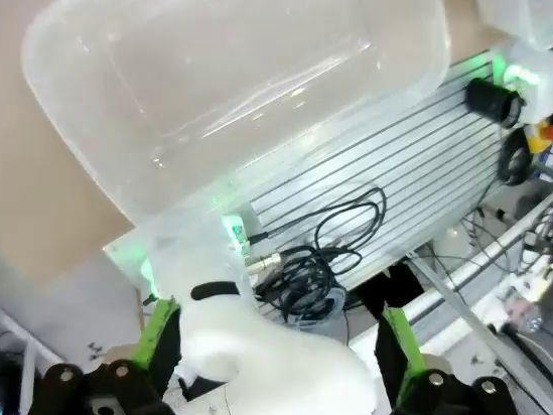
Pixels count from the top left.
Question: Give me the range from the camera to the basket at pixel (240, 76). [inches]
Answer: 14 inches

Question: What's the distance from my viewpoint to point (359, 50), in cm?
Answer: 38 centimetres

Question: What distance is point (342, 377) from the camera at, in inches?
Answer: 13 inches

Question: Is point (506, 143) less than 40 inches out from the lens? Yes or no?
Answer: yes

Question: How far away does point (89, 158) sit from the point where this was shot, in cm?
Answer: 25 centimetres

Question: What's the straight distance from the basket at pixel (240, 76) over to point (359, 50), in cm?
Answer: 14 centimetres

